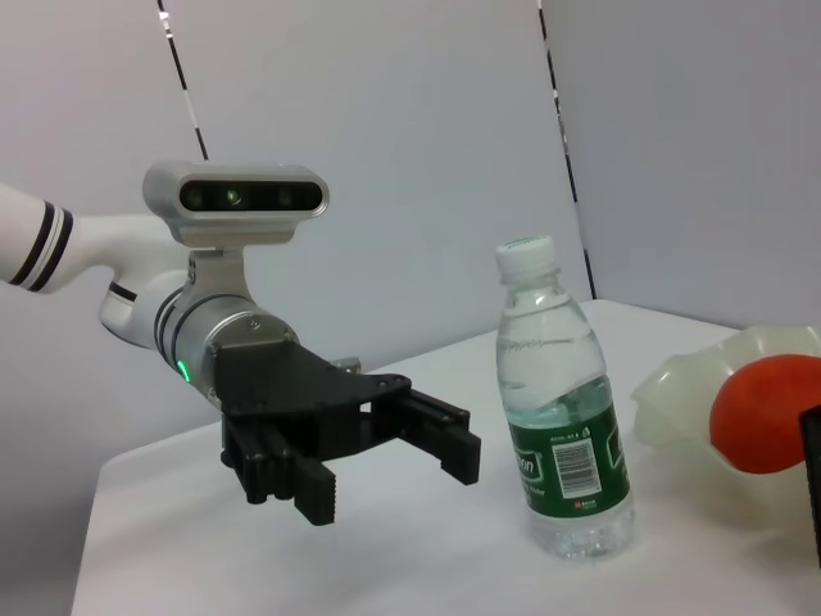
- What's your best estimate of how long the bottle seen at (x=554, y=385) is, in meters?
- It comes to about 0.178 meters.
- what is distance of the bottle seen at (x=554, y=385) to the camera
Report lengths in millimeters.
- Roughly 405 millimeters.
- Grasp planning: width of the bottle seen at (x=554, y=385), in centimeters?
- The bottle seen at (x=554, y=385): about 5.7 centimeters.
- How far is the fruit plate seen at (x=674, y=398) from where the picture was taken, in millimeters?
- Its depth is about 514 millimeters.
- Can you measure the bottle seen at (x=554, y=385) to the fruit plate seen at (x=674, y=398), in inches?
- About 5.8 inches, straight-line.
